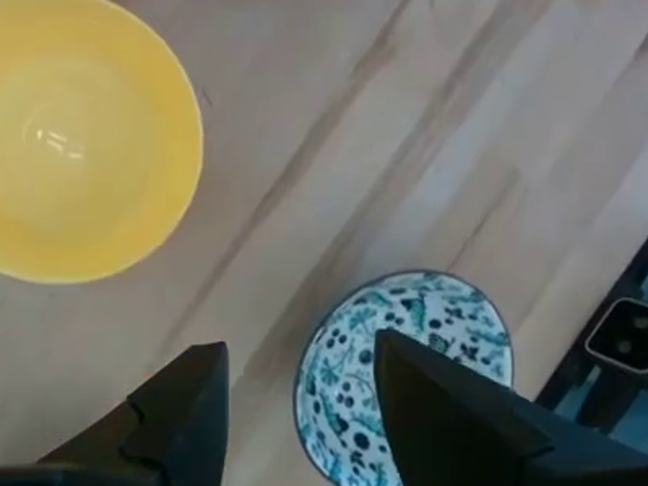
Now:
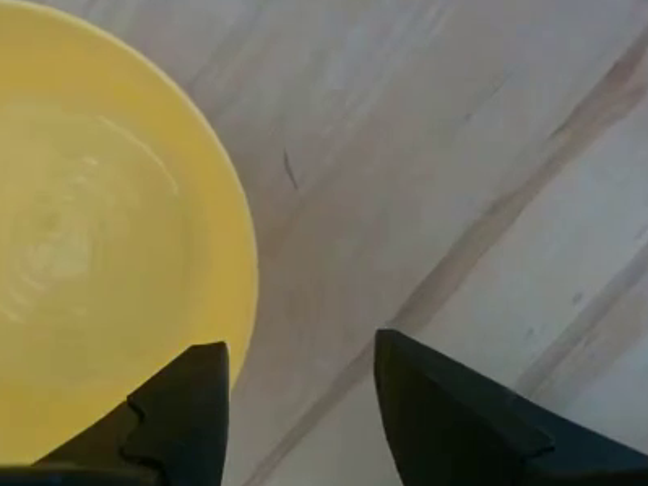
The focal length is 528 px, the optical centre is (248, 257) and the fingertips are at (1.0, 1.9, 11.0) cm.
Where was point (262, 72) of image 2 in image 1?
[189, 37]
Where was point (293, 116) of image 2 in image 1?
[208, 62]
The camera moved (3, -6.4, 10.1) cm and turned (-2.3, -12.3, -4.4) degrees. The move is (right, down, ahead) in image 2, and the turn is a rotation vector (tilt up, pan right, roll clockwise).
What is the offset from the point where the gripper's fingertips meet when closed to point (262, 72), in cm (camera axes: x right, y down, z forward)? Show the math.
In image 1: (189, 37)
Lens distortion: small
With the camera's turn undone = (189, 37) rotated by (2.3, 12.3, 4.4) degrees = (321, 11)
Disparity in y = 11 − 72 = -61 px
Pixels from centre = 11 − 257 = -246 px
Depth = (focal length × move down − pixels from centre × move ahead) / disparity = (528 × (-6.4) − (-246) × 10.1) / (-61) = (-3379.2 − (-2484.6)) / (-61) = -894.6 / (-61) = 14.7 cm
Right of the camera = (x − centre x) × depth / focal length = (262 − 248) × 14.7 / 528 = 0.4 cm
Down from the camera = (y − centre y) × depth / focal length = (72 − 257) × 14.7 / 528 = -5.2 cm
Offset = (right, down, depth) − fingertips = (0.4, -5.2, 14.7) − (1.0, 1.9, 11.0) = (-0.6, -7.1, 3.7) cm
Between the fingers? no
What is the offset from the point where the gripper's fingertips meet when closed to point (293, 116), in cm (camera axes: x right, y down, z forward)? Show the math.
In image 1: (208, 62)
Lens distortion: small
With the camera's turn undone = (208, 62) rotated by (2.3, 12.3, 4.4) degrees = (338, 37)
Disparity in y = 37 − 116 = -79 px
Pixels from centre = 37 − 257 = -220 px
Depth = (focal length × move down − pixels from centre × move ahead) / disparity = (528 × (-6.4) − (-220) × 10.1) / (-79) = (-3379.2 − (-2222)) / (-79) = -1157.2 / (-79) = 14.6 cm
Right of the camera = (x − centre x) × depth / focal length = (293 − 248) × 14.6 / 528 = 1.2 cm
Down from the camera = (y − centre y) × depth / focal length = (116 − 257) × 14.6 / 528 = -3.9 cm
Offset = (right, down, depth) − fingertips = (1.2, -3.9, 14.6) − (1.0, 1.9, 11.0) = (0.2, -5.8, 3.6) cm
Between the fingers? no
